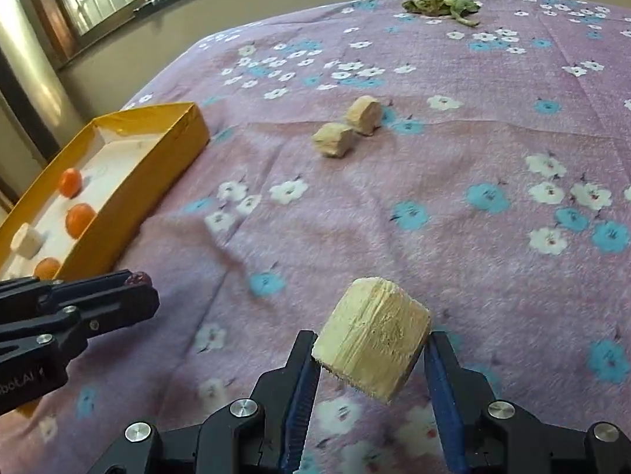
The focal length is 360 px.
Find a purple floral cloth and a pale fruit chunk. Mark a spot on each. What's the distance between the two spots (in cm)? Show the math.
Purple floral cloth: at (574, 249), depth ≈ 16.8 cm
Pale fruit chunk: at (369, 344), depth ≈ 10.2 cm
Offset in the image plane ≈ 11.2 cm
Depth offset = 16.8 - 10.2 = 6.6 cm
Total distance = sqrt(offset in the image plane^2 + depth offset^2) = sqrt(11.2^2 + 6.6^2) = 13.0 cm
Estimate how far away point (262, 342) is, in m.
0.17
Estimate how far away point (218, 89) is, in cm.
39.3
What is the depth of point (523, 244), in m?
0.18
